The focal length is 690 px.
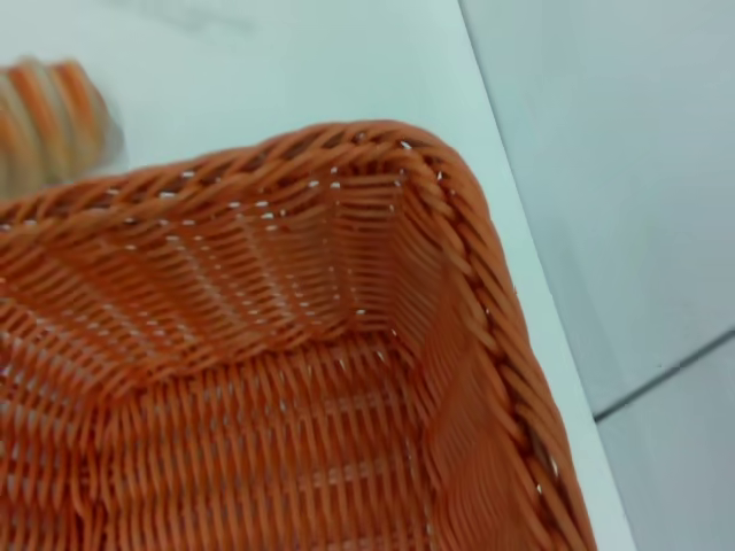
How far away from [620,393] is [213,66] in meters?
0.287

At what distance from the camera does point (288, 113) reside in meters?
0.404

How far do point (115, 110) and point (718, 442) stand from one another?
0.327 meters

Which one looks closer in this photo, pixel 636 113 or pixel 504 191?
pixel 636 113

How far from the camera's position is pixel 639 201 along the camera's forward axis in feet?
1.076

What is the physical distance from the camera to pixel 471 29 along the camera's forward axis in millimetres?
499

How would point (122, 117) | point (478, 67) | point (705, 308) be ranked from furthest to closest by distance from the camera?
point (478, 67) > point (122, 117) > point (705, 308)

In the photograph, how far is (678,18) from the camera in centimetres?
29.6

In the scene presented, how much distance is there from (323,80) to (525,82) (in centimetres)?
12.4

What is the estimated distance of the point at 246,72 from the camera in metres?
0.411

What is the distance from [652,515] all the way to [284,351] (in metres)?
0.186

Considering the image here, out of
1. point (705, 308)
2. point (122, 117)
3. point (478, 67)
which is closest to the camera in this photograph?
point (705, 308)

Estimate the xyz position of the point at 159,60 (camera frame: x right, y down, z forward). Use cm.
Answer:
(-12.2, -12.3, 39.6)

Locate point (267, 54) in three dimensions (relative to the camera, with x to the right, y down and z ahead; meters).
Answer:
(-0.066, -0.135, 0.423)

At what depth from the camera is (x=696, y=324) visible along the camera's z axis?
295mm

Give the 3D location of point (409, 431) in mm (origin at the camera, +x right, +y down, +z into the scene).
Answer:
(15, 69, 312)

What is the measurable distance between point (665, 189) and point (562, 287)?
0.315ft

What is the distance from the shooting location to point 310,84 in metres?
0.422

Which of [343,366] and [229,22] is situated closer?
[343,366]

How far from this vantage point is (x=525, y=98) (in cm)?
43.0

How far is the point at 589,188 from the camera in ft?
1.197

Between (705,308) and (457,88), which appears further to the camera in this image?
(457,88)

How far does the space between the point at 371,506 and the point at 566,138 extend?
0.223 meters
